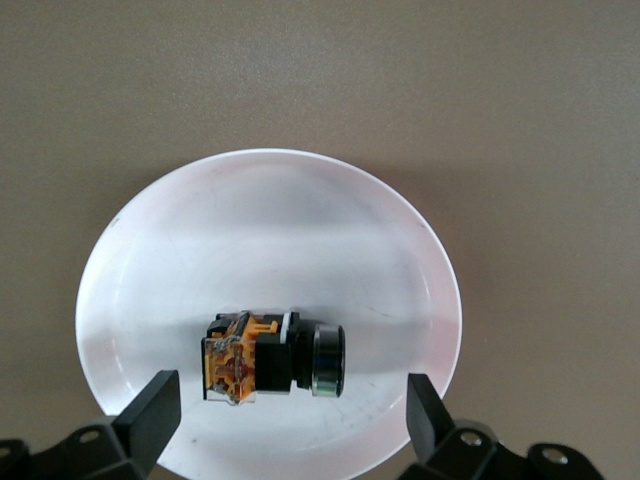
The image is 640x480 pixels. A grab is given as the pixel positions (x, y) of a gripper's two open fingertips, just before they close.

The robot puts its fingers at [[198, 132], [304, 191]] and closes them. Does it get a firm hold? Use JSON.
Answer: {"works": false, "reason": "slips"}

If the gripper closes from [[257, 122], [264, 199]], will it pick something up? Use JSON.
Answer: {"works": true}

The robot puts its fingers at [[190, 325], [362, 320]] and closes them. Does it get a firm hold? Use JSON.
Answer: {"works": true}

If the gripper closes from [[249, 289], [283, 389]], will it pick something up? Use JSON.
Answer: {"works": true}

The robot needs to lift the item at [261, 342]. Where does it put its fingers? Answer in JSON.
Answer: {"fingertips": [[196, 312], [351, 371]]}

